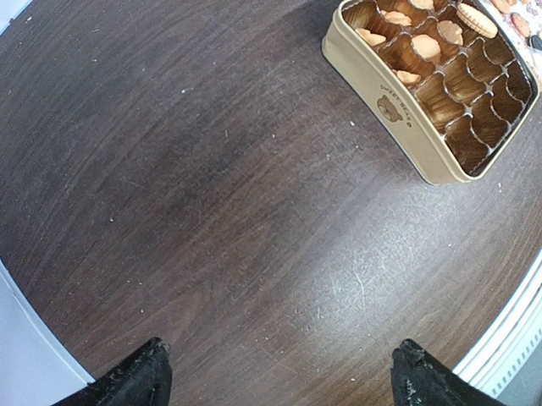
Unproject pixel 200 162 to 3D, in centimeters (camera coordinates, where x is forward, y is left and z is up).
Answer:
(23.0, 6.5, 4.1)

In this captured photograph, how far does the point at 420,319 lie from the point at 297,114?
0.757 ft

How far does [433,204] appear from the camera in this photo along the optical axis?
0.248 meters

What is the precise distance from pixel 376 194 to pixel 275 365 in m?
0.182

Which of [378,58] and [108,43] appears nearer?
[378,58]

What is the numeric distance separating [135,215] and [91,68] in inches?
6.25

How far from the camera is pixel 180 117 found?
0.747ft

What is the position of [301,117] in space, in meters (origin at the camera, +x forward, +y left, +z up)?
(0.236, -0.020, 0.081)

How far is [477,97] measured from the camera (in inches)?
8.03

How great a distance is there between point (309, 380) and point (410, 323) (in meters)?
0.114

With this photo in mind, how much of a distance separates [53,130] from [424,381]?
0.333 meters

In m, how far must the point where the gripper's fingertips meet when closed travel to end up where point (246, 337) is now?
0.157

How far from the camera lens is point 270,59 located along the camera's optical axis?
0.233 meters

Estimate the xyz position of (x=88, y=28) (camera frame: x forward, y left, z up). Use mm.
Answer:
(216, 204, 198)

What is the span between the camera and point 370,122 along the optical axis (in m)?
0.242

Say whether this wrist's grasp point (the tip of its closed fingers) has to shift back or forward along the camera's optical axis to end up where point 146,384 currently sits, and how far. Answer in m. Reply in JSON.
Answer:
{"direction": "back", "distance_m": 0.018}

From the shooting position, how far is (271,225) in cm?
23.6

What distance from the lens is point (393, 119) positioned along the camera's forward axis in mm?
223

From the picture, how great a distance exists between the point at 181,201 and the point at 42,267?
0.560 feet

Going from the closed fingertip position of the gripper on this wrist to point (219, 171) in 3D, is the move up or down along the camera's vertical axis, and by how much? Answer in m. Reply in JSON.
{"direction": "up", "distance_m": 0.087}

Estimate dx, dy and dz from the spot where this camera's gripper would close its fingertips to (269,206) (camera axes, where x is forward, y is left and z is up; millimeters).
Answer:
(142, 8, 57)

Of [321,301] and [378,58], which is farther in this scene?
[321,301]

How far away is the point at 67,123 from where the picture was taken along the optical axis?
0.712ft

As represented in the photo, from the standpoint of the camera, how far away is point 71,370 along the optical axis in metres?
0.220
